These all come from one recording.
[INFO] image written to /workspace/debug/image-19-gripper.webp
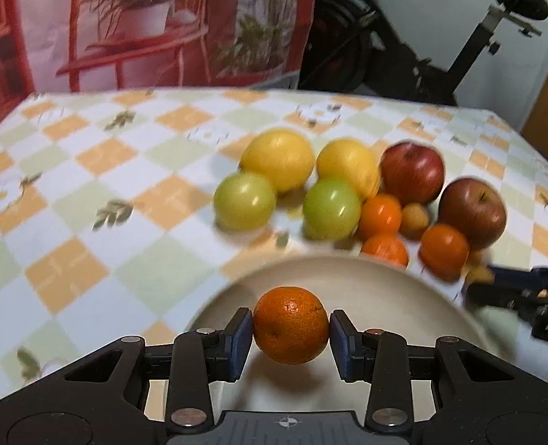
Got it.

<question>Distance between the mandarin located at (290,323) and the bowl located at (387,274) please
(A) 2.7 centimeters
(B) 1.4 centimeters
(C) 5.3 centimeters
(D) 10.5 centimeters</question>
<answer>(D)</answer>
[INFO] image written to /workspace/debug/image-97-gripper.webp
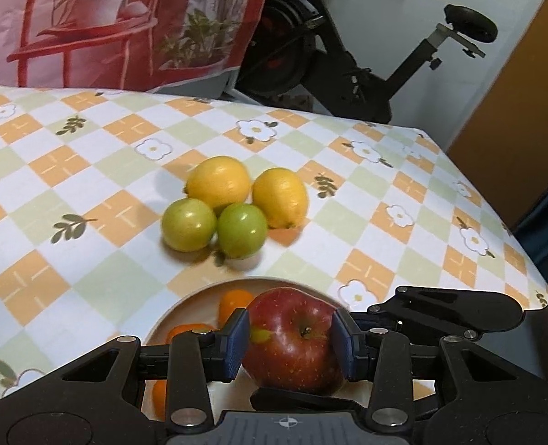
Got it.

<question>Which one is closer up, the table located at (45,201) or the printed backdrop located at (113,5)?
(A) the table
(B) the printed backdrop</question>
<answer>(A)</answer>
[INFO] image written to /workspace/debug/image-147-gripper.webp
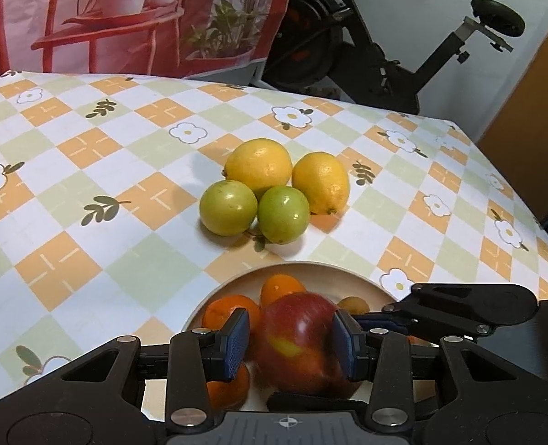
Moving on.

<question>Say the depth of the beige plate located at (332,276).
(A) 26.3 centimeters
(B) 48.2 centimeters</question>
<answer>(A)</answer>
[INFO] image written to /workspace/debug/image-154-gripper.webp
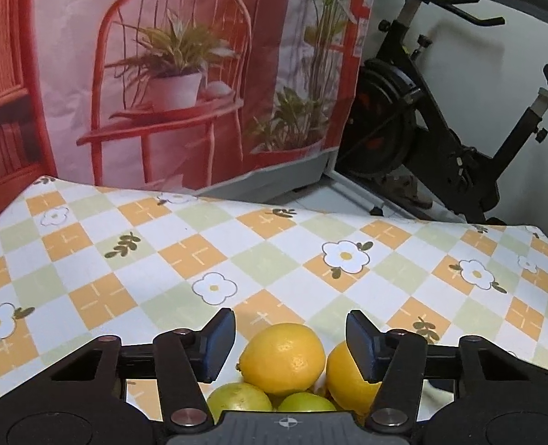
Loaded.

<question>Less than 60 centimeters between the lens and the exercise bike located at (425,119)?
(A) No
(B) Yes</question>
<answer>(A)</answer>
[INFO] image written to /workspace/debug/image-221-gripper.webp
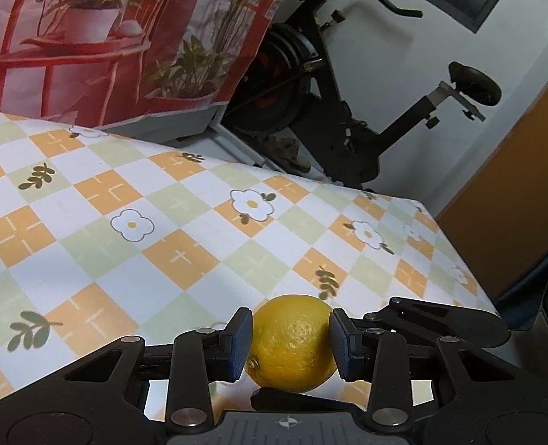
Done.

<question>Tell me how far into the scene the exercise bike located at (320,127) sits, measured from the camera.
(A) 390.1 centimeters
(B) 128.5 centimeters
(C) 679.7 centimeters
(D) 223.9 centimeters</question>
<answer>(B)</answer>
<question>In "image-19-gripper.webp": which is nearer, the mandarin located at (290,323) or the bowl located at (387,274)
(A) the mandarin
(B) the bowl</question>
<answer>(A)</answer>
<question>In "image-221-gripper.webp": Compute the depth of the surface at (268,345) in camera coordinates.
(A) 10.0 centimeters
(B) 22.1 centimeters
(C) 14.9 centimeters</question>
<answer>(C)</answer>
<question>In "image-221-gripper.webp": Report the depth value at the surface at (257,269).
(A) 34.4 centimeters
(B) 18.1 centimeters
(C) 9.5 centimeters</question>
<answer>(A)</answer>
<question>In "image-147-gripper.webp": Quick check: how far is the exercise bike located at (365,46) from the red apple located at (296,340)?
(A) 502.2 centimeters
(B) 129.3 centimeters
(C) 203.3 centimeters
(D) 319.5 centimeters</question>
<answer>(B)</answer>
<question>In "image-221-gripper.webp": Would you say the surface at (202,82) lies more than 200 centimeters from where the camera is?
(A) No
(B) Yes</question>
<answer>(A)</answer>
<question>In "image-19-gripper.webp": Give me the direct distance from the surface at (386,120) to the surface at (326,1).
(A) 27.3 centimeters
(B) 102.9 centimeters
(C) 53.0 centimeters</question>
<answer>(B)</answer>
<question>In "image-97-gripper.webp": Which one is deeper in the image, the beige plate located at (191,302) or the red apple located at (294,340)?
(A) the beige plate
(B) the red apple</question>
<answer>(A)</answer>
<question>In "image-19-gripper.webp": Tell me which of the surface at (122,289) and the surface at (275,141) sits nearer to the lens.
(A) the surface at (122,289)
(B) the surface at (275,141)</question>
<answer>(A)</answer>
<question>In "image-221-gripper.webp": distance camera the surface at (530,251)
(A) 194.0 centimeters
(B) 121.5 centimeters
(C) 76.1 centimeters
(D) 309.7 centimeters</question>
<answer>(C)</answer>
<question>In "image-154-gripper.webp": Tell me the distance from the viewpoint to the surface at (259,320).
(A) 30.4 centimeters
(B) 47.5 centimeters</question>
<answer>(A)</answer>
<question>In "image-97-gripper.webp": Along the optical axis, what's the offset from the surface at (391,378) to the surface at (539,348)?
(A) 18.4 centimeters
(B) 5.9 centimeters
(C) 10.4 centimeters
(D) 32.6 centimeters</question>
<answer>(B)</answer>
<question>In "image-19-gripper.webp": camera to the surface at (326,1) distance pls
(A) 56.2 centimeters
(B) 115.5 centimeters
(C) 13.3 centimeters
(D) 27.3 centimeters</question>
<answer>(B)</answer>
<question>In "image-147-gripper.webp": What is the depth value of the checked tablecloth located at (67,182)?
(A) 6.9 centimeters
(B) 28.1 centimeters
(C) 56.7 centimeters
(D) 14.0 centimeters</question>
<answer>(B)</answer>
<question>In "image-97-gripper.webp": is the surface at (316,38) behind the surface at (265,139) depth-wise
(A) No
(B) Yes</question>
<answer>(B)</answer>
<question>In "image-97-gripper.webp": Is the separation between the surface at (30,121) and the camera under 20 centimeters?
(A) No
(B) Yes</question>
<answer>(A)</answer>
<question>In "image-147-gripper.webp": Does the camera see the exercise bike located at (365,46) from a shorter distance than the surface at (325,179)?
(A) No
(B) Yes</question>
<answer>(A)</answer>
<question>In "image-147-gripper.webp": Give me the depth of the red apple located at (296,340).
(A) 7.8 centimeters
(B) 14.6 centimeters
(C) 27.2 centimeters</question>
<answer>(B)</answer>
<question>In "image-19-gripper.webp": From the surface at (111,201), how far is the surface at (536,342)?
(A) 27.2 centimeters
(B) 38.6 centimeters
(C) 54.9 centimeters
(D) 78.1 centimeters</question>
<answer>(B)</answer>
